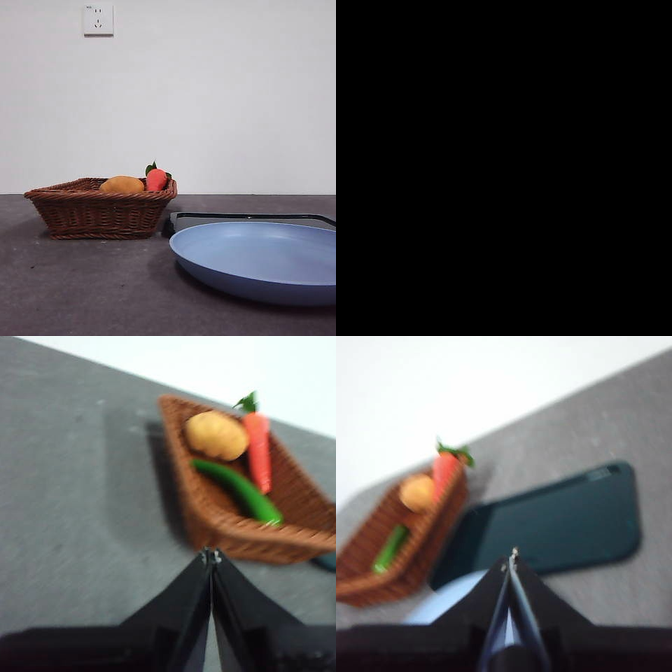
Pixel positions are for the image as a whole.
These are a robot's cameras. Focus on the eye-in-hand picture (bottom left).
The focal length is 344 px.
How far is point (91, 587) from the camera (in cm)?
25.9
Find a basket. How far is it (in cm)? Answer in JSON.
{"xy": [297, 516], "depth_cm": 42.5}
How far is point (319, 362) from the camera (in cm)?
79.4
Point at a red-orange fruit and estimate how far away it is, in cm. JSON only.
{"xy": [258, 451], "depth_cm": 48.8}
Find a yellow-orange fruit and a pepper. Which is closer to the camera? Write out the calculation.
Yellow-orange fruit: at (217, 435), depth ≈ 46.5 cm
Pepper: at (239, 491), depth ≈ 40.9 cm
Compare the depths: 40.9 < 46.5
Answer: pepper
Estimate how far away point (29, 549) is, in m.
0.26
